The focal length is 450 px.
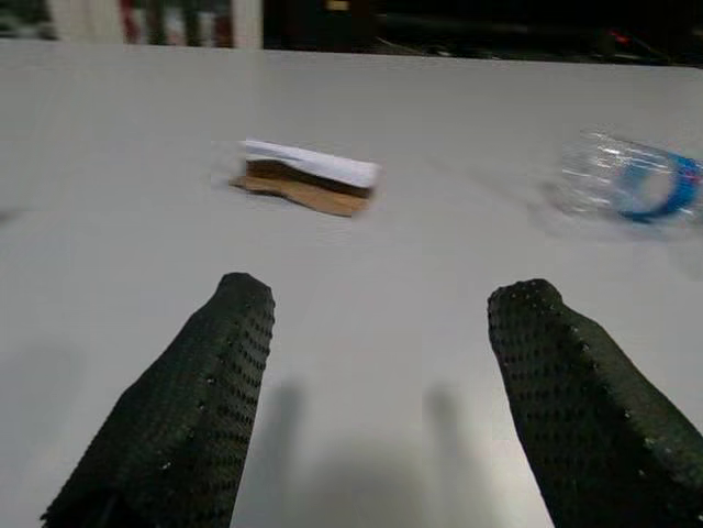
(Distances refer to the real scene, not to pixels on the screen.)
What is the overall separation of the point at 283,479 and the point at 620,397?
114mm

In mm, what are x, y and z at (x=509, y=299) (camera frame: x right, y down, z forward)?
(34, 9, 95)

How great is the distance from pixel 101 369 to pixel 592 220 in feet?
1.061

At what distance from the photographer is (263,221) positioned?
270 millimetres

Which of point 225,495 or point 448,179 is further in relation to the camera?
point 448,179

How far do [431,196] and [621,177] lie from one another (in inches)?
5.38

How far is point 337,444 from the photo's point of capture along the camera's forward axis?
15.6 cm

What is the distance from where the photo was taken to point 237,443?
0.075 m

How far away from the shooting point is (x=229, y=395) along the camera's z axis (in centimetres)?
7.0

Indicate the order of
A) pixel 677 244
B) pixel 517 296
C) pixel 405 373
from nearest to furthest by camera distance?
1. pixel 517 296
2. pixel 405 373
3. pixel 677 244

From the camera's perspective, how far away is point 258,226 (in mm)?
265

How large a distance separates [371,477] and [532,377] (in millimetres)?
86

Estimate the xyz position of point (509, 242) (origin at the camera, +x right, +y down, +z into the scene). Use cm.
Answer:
(10.1, -0.9, 28.6)

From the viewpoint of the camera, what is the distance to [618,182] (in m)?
0.320

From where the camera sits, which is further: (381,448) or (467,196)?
(467,196)

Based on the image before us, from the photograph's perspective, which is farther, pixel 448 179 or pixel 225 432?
pixel 448 179

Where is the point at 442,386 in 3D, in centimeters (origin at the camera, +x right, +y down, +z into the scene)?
(3.7, 5.3, 18.2)

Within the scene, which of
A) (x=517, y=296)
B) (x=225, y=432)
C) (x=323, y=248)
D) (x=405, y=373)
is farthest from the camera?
(x=323, y=248)

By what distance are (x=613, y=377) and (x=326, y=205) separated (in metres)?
0.241

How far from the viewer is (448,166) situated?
37.1cm

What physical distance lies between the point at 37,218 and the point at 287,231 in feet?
0.453

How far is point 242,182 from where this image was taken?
304 millimetres

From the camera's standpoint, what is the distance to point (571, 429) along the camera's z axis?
70 millimetres
